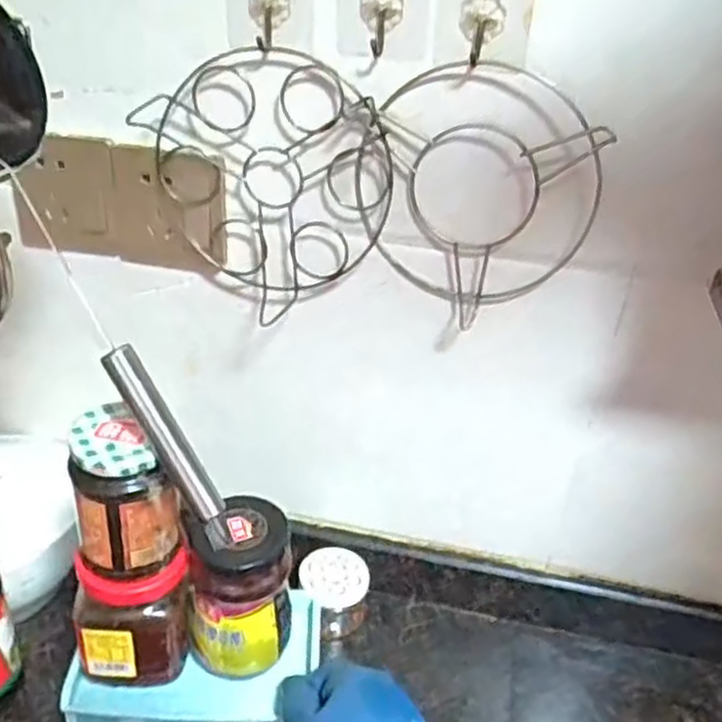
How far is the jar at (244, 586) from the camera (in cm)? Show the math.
Edge pixels: (236, 495), (247, 677)
Real span ≈ 12.6 cm
Span in the image = sqrt((247 - 236)^2 + (677 - 495)^2) = 182 px
Focal length ≈ 740 px
Depth = focal length * real span / span in the image = 740 * 12.6 / 182 = 51.2 cm
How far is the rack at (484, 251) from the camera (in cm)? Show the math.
Edge pixels: (462, 61), (462, 330)
Real span ≈ 19.1 cm
Span in the image = 330 - 61 = 269 px
Depth = focal length * real span / span in the image = 740 * 19.1 / 269 = 52.5 cm
